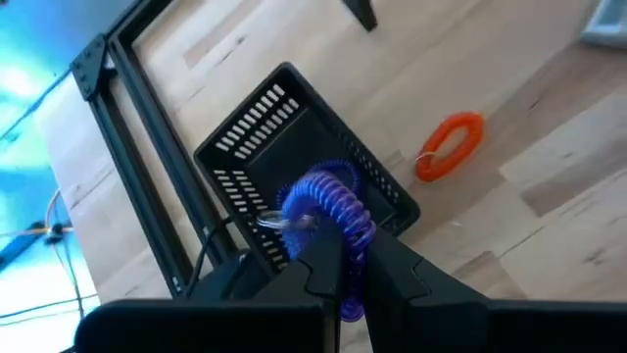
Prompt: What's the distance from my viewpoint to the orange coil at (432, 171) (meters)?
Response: 0.243 meters

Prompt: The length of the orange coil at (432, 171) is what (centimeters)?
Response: 6.6 centimeters

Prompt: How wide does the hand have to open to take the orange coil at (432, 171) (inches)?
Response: 1.2 inches

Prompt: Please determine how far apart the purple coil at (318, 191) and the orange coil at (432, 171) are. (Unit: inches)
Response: 6.5 inches

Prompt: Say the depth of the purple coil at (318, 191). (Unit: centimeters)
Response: 10.3 centimeters

